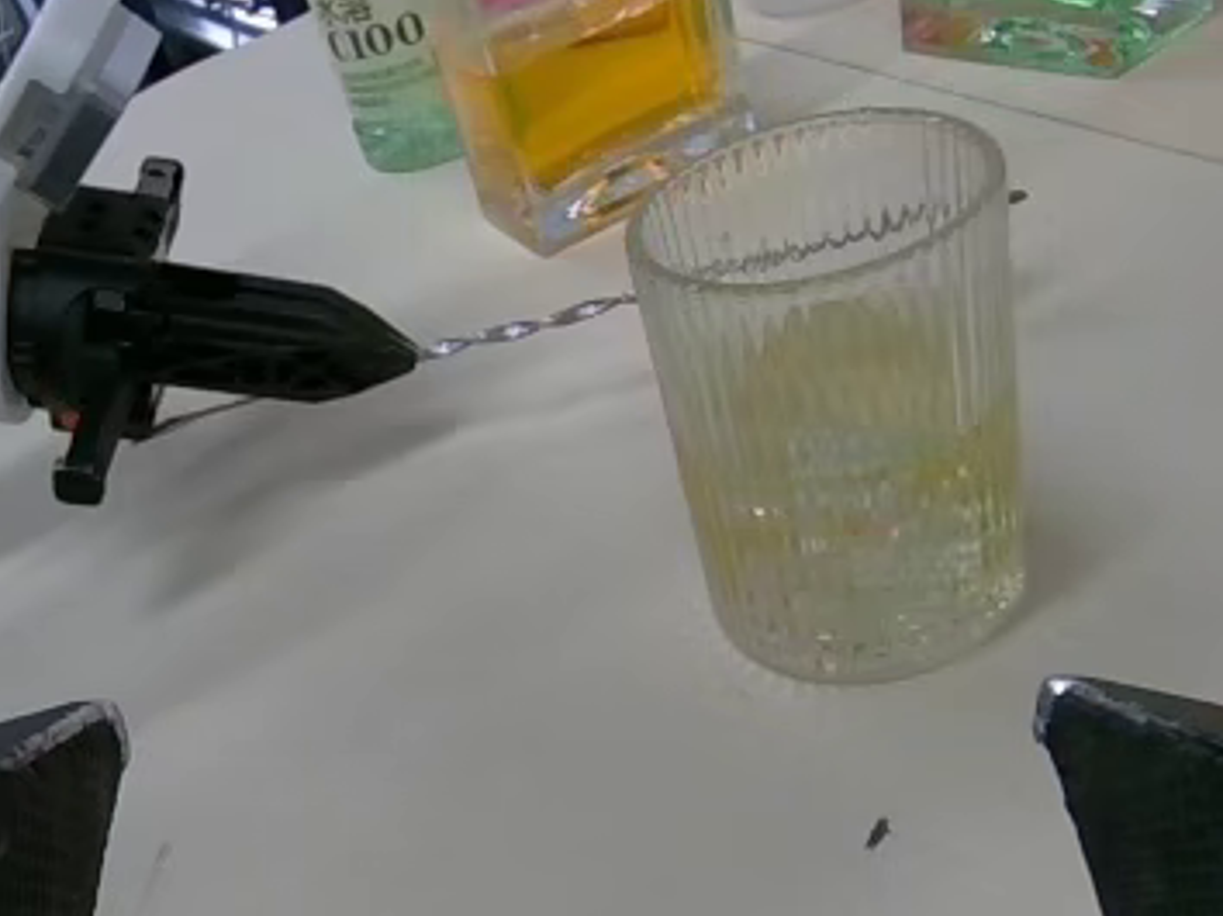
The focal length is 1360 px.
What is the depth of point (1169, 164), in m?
0.40
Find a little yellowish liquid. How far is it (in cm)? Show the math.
Position in the image: (851, 489)
Endpoints: (693, 513), (1018, 466)
Span in pixels = sqrt((1018 - 693)^2 + (513 - 466)^2) = 328 px
Actual span: about 6.4 cm
Distance from the camera = focal length * actual span / span in pixels = 1360 * 6.4 / 328 = 26.5 cm
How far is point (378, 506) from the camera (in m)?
0.38
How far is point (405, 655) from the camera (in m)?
0.33
